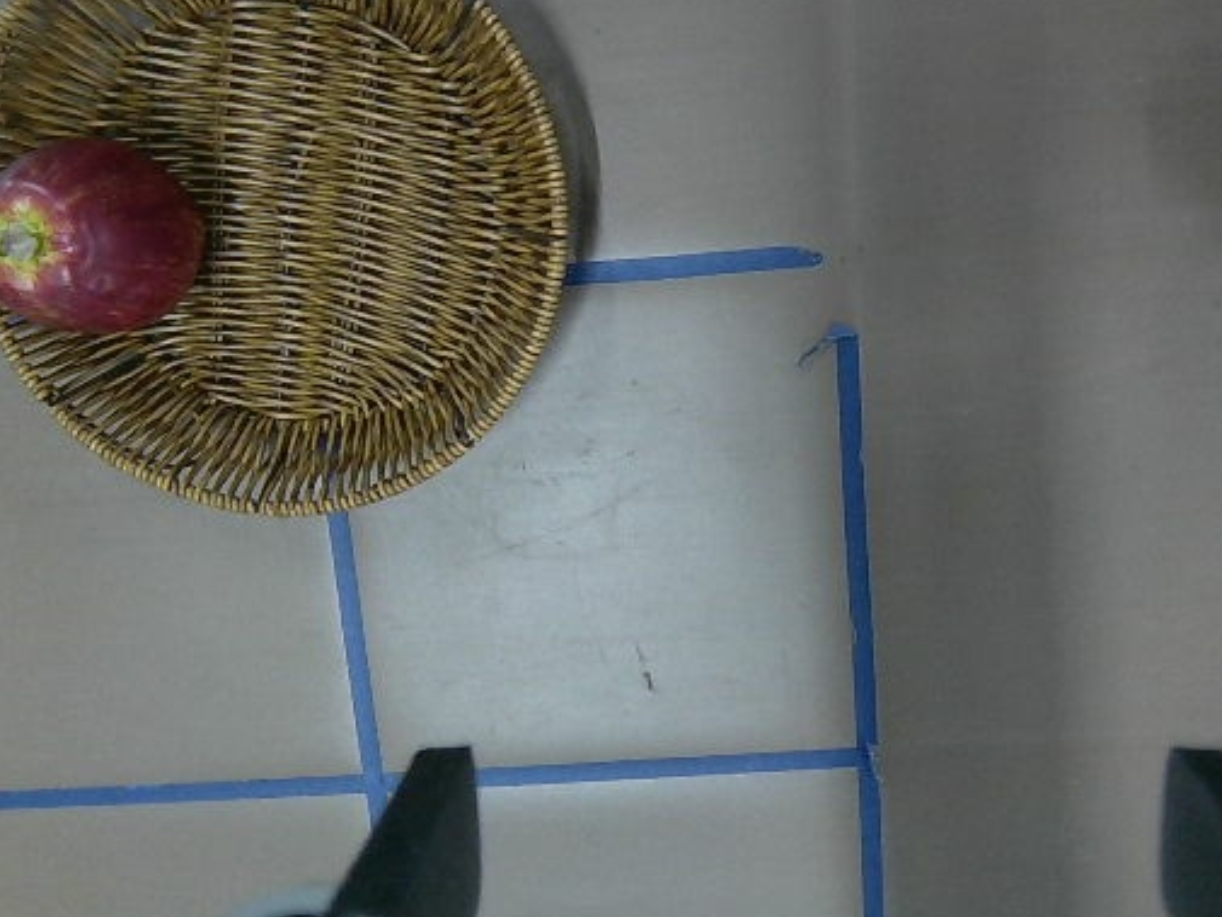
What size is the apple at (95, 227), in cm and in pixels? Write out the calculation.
Real size ≈ 7.7 cm
Edge pixels: (27, 318), (148, 157)
Size in the image = sqrt((148 - 27)^2 + (318 - 157)^2) = 201 px
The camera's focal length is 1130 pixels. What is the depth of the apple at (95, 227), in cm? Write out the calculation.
Depth = focal length * real size / size in the image = 1130 * 7.7 / 201 = 43.3 cm
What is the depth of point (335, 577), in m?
0.532
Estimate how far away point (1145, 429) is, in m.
0.508
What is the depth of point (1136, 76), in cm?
47.6
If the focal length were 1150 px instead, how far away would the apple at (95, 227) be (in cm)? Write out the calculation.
Depth = focal length * real size / size in the image = 1150 * 7.7 / 201 = 44.1 cm
